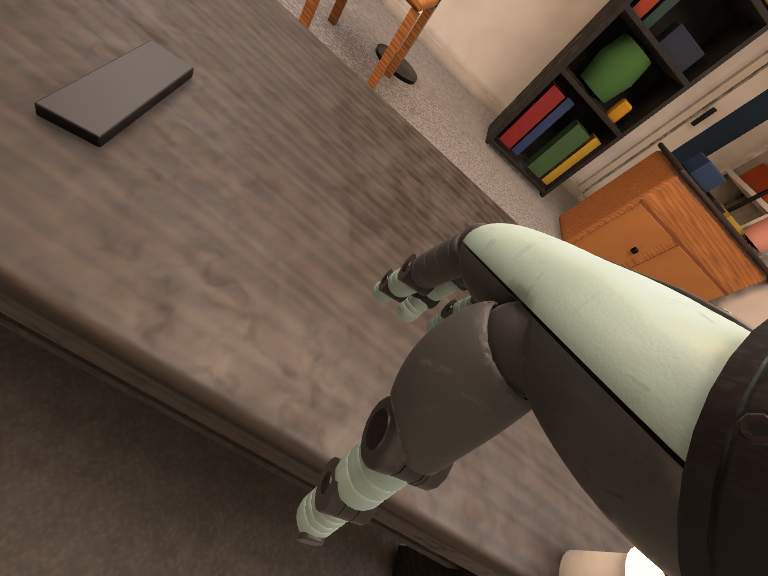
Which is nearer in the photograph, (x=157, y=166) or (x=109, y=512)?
(x=157, y=166)

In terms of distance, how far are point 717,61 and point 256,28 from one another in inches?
107.29

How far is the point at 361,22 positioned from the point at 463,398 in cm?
293.8

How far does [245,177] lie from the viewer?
0.395 m

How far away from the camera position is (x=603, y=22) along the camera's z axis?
6.572ft

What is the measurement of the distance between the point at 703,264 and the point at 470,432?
10.009 ft

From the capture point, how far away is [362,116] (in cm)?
63.1

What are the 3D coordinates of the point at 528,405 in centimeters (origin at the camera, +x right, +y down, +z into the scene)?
(3.2, 2.6, 7.5)

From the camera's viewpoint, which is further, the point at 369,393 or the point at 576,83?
the point at 576,83

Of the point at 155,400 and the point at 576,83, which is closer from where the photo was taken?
the point at 155,400

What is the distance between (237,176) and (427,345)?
38.3 centimetres

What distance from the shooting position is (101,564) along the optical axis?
51.8cm

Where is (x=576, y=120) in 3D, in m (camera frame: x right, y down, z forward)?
(1.424, -1.239, 2.478)

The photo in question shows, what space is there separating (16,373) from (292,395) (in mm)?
598

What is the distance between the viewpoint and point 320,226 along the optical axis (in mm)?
427

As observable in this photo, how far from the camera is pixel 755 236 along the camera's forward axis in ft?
6.960

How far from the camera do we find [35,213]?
0.258 meters

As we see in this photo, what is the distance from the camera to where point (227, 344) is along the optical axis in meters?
0.292

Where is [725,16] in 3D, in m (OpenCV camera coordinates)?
(2.133, -1.696, 2.093)

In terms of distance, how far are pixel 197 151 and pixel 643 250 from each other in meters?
2.766

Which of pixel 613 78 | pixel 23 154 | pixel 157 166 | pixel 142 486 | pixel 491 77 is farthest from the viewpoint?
pixel 491 77

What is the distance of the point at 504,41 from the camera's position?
2.829 meters

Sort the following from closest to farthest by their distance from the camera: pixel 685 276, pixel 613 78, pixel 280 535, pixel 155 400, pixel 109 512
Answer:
pixel 155 400
pixel 109 512
pixel 280 535
pixel 613 78
pixel 685 276
